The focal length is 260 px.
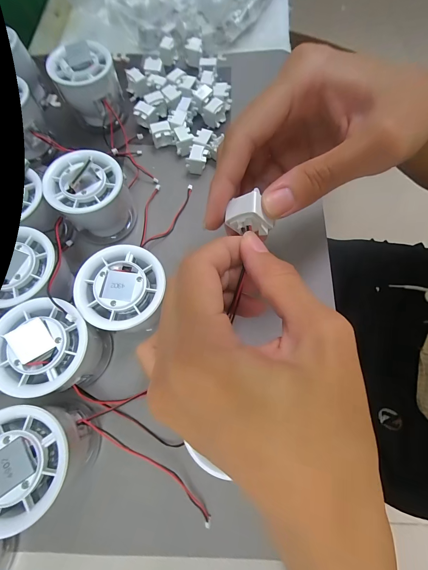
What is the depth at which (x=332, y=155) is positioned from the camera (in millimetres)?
122

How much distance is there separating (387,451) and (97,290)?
0.370 meters

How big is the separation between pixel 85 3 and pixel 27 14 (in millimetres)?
694

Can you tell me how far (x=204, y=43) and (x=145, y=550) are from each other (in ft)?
1.593

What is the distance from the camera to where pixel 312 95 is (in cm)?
11.9

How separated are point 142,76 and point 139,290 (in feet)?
0.834

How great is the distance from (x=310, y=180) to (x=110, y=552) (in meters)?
0.250

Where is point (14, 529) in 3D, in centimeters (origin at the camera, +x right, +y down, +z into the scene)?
(-9.8, 12.1, 12.6)

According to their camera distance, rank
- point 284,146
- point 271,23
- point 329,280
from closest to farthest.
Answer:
1. point 284,146
2. point 329,280
3. point 271,23

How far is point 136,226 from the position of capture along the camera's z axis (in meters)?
0.243

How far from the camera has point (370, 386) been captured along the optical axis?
346 mm

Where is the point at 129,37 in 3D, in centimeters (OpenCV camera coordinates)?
(-10.3, -30.1, 31.3)

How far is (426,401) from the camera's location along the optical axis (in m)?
0.299

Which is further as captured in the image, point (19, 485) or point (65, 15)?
point (65, 15)

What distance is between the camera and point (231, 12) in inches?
11.80

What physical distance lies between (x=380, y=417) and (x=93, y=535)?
32.4 cm

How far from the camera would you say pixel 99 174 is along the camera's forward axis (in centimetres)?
19.6

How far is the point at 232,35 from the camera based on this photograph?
1.027ft

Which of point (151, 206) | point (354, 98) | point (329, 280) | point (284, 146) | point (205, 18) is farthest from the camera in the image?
point (205, 18)

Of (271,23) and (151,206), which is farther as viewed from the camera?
(271,23)

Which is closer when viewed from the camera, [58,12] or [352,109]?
[352,109]

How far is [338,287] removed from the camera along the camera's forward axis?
44.0 centimetres

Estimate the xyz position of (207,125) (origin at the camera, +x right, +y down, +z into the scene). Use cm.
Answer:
(-0.7, -17.5, 28.2)
